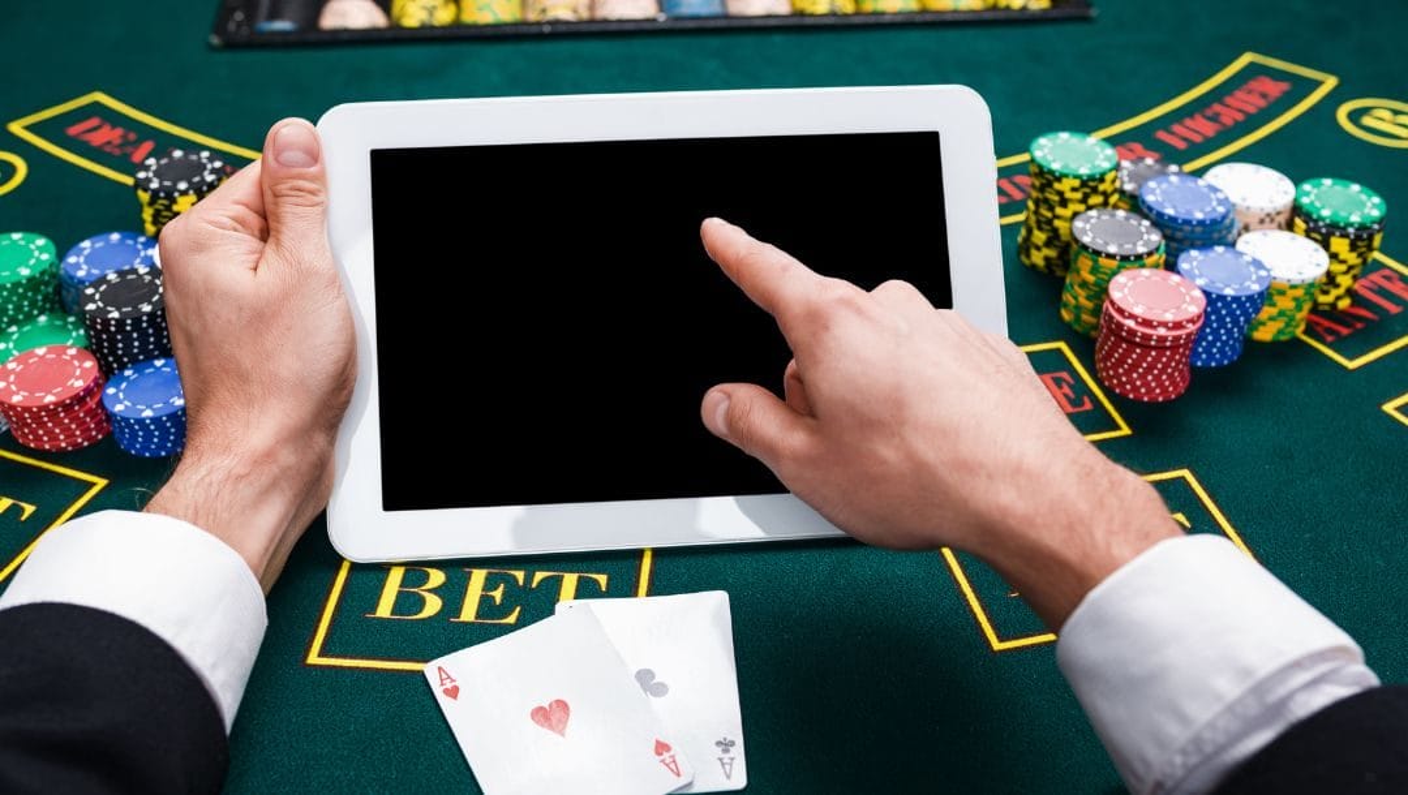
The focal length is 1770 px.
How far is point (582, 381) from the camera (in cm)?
64.0
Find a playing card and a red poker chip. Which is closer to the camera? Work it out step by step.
Playing card: pixel (556, 714), depth ~ 58.4 cm
Red poker chip: pixel (1157, 297), depth ~ 71.9 cm
Comparison: 58.4 < 71.9
Answer: playing card
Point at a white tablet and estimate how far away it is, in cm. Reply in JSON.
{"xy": [613, 300], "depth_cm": 63.9}
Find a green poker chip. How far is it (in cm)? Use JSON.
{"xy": [1340, 203], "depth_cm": 78.2}
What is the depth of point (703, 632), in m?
0.618
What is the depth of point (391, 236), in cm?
63.2
